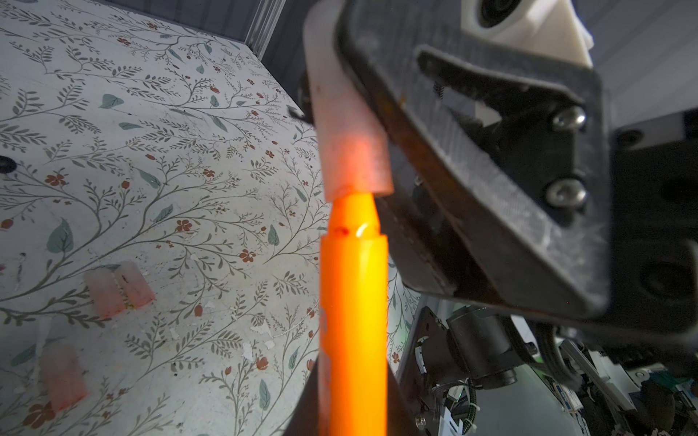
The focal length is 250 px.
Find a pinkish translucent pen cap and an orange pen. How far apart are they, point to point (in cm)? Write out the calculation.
Pinkish translucent pen cap: pixel (129, 277), depth ~ 21.0 cm
Orange pen: pixel (352, 370), depth ~ 5.1 cm
Gap across the image ~ 19.0 cm
Depth gap = 21.0 - 5.1 = 15.9 cm
Distance = sqrt(gap across the image**2 + depth gap**2) = sqrt(19.0**2 + 15.9**2) = 24.8 cm
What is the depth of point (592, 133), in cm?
6.6
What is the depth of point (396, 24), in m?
0.048
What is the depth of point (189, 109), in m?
0.381
